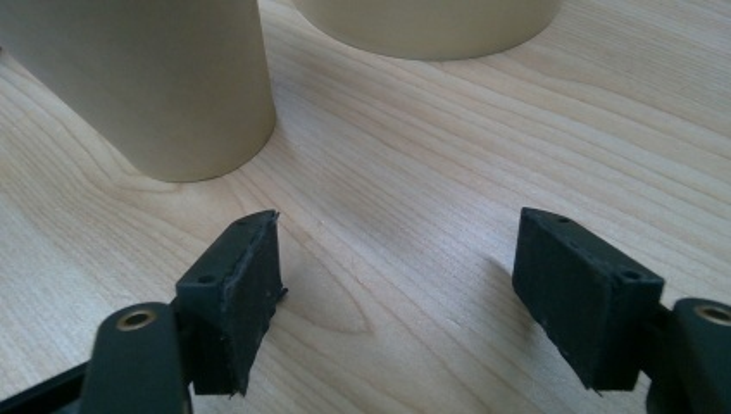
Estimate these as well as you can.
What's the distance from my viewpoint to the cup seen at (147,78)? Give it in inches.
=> 3.3 in
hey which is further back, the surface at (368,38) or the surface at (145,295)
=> the surface at (368,38)
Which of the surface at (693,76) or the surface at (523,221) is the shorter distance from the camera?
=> the surface at (523,221)
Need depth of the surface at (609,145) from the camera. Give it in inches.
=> 5.1 in
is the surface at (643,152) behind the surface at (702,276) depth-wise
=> yes
